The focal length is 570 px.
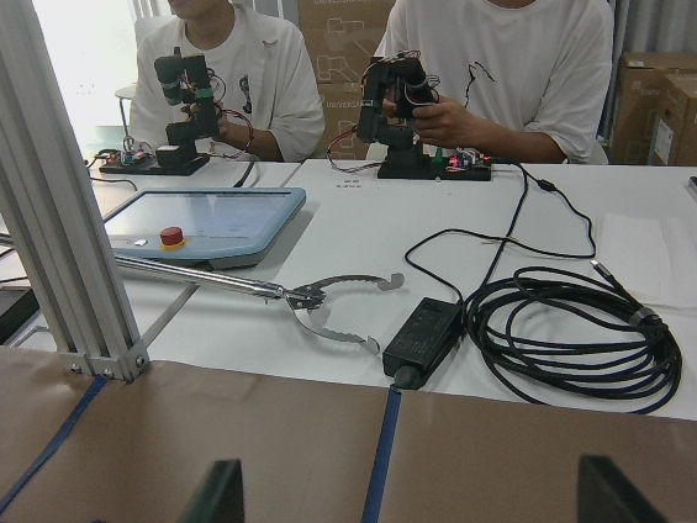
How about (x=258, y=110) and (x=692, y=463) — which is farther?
(x=258, y=110)

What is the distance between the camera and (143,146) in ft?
3.858

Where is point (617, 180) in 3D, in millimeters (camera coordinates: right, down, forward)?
(444, -133, 935)

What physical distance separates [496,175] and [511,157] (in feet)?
0.927

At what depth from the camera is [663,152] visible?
2.449m

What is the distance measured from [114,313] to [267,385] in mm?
130

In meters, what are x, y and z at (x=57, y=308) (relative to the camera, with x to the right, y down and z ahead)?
(-0.227, 0.037, 0.453)

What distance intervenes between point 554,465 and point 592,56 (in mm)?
1080

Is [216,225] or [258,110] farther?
[258,110]

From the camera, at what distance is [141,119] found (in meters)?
1.478

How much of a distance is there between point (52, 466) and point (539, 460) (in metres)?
0.338

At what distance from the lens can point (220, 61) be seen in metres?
1.383

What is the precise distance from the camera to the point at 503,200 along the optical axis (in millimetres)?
905

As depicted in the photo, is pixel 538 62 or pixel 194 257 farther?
pixel 538 62

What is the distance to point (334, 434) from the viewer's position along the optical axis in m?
0.413

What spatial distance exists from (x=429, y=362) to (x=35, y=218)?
1.157ft

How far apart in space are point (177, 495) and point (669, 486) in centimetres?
31.6

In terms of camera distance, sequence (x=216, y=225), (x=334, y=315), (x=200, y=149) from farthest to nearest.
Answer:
(x=200, y=149)
(x=216, y=225)
(x=334, y=315)

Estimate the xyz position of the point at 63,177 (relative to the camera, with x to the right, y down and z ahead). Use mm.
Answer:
(-189, -56, 387)

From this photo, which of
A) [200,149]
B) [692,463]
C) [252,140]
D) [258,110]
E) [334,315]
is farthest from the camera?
[258,110]

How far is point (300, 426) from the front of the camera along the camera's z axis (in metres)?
0.423

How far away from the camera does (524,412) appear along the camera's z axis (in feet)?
1.364

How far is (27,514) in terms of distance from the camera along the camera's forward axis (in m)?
0.375
